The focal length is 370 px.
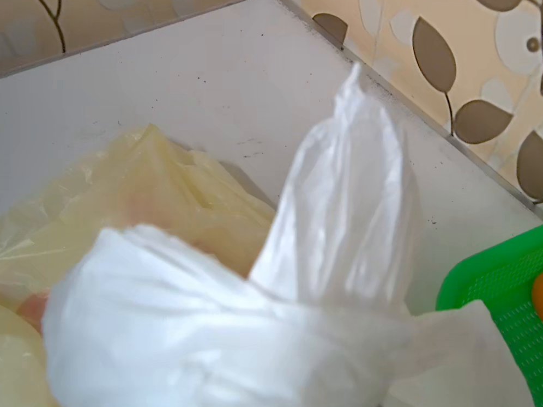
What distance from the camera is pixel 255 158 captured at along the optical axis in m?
0.53

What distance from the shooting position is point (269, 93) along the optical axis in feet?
1.97

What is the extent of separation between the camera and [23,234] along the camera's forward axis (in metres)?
0.45

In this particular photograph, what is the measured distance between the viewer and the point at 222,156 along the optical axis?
0.53 m

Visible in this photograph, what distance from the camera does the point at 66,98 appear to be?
587mm

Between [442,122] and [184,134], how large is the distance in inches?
16.09

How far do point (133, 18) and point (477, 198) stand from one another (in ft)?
2.19

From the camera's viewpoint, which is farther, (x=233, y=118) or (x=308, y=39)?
(x=308, y=39)

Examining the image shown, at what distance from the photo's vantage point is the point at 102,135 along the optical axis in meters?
0.55

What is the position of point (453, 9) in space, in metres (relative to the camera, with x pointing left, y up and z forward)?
(-0.256, 0.255, 0.457)

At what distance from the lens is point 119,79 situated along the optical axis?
0.61 meters

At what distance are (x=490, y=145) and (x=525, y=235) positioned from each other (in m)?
0.21

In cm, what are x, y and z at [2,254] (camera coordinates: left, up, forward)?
(26.5, -4.4, 43.3)

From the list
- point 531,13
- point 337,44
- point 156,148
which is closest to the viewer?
point 531,13

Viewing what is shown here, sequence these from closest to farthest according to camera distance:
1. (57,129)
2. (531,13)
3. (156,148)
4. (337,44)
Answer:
(531,13), (156,148), (57,129), (337,44)

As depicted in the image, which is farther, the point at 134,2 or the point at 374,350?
the point at 134,2

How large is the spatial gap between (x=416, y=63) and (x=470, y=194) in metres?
0.22

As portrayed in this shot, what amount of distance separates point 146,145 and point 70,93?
174mm

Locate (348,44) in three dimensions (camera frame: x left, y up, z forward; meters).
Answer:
(-0.149, 0.283, 0.661)

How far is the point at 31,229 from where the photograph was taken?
45.0cm

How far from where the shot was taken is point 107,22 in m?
0.69

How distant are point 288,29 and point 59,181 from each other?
46.0 cm

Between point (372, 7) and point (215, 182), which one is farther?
point (372, 7)
